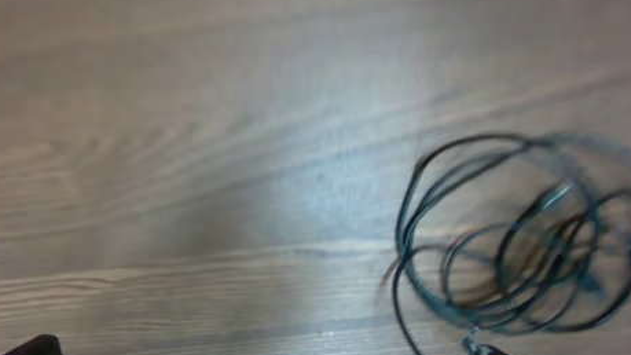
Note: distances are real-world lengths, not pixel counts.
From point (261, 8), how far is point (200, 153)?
14.5 cm

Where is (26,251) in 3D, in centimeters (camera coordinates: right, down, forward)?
(-26.6, 6.7, 38.2)

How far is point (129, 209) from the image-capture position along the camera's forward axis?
0.394 metres

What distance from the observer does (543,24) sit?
1.444 feet

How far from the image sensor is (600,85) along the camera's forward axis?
44.0 centimetres

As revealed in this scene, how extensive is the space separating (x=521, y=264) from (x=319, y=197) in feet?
0.636

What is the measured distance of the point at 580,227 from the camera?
1.405ft

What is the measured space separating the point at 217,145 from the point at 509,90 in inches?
10.69

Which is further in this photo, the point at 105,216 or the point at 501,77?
the point at 501,77

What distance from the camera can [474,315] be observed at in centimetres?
41.4

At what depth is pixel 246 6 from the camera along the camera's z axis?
0.419m

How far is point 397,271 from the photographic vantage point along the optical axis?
16.18 inches

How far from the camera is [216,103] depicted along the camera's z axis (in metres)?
0.409

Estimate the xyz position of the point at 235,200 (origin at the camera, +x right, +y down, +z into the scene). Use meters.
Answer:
(-0.073, 0.021, 0.403)

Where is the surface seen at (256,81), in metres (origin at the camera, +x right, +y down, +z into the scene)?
(-0.055, -0.087, 0.414)

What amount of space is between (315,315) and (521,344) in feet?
0.622

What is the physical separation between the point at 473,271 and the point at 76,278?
363 millimetres

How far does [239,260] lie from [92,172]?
15.8 cm

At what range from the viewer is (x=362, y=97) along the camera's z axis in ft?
1.380
